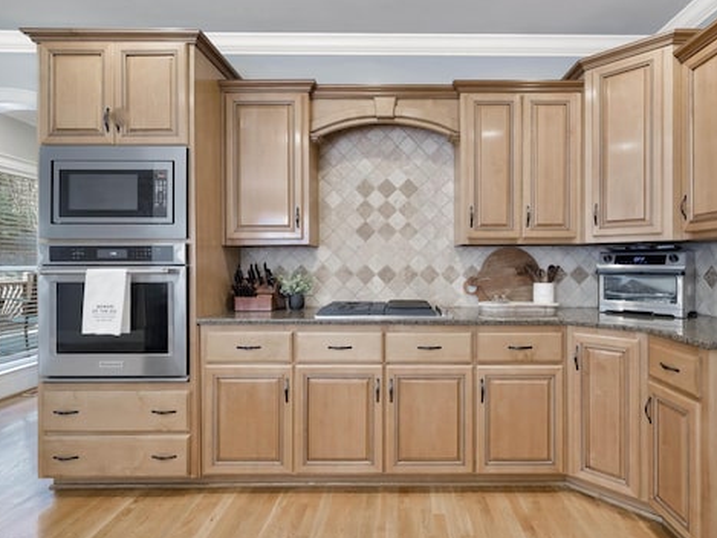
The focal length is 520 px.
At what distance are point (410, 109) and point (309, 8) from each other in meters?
0.84

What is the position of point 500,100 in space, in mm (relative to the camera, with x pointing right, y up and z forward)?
(851, 1010, 3020)

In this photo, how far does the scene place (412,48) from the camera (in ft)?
11.2

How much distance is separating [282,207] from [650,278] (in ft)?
7.05

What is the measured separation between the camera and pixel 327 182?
3508 millimetres

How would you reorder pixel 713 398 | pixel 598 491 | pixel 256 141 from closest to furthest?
pixel 713 398
pixel 598 491
pixel 256 141

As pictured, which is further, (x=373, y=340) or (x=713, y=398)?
(x=373, y=340)

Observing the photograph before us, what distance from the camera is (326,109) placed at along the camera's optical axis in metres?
3.21

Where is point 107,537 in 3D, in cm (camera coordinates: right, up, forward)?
(-111, -120, 245)

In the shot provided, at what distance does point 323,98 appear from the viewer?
3207mm

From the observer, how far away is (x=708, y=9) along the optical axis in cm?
280

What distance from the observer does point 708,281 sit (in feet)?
9.00

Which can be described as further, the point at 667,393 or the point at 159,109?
the point at 159,109

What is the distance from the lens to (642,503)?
2.42m

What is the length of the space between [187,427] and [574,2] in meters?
3.21

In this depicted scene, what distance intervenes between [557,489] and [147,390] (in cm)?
224

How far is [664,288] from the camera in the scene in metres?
2.65

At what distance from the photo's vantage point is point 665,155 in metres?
2.50

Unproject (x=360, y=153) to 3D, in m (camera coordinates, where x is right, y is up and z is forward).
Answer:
(0.02, 0.78, 3.48)

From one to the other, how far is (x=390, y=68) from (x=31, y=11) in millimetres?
2213

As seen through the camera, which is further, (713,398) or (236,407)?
(236,407)

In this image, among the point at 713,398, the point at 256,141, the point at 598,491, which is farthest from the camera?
the point at 256,141

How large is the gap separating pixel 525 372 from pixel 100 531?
2170 mm
